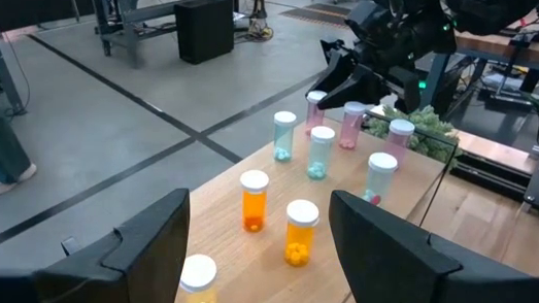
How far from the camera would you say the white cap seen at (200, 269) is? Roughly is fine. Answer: 0.23 m
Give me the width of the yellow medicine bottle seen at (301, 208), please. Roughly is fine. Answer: 0.02 m
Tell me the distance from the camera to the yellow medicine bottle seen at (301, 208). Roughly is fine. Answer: 0.28 m
